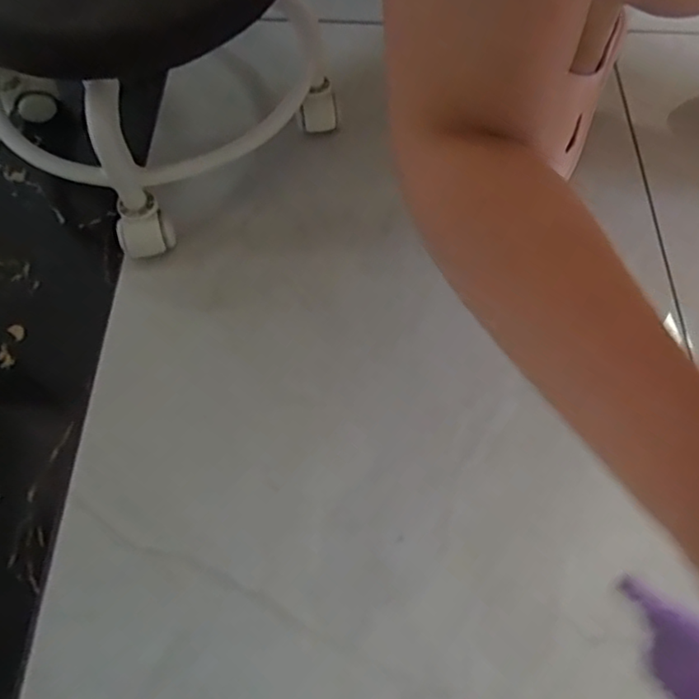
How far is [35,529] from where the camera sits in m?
0.463

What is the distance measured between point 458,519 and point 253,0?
0.396 meters

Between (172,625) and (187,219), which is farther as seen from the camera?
(187,219)

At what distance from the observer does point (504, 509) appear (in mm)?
461

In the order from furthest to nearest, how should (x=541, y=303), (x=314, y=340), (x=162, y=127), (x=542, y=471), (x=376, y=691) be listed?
(x=162, y=127) → (x=314, y=340) → (x=542, y=471) → (x=376, y=691) → (x=541, y=303)

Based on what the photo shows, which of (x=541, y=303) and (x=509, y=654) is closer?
(x=541, y=303)

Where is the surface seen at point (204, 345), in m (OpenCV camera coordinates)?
(-0.116, -0.005, 0.514)

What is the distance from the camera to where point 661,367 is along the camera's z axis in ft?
0.845

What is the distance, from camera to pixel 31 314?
52.9 cm

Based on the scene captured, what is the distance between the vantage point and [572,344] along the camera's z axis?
0.270m

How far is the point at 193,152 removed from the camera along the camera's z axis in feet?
1.956

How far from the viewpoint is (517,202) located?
0.870ft

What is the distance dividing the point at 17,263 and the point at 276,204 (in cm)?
22.4

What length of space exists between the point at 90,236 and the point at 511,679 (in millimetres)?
476

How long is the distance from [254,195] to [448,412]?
266 mm

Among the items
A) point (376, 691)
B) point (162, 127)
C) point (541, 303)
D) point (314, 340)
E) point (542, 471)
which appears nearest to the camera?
point (541, 303)

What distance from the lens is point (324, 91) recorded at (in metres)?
0.573

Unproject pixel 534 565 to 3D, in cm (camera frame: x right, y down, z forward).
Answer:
(12.9, 14.8, 44.4)

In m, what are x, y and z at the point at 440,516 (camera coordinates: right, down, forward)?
(0.066, 0.118, 0.461)

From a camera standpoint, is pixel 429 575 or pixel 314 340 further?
pixel 314 340

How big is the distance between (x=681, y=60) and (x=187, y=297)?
0.581 meters

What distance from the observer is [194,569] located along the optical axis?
44.8 centimetres

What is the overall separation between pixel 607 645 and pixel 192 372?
34.7cm
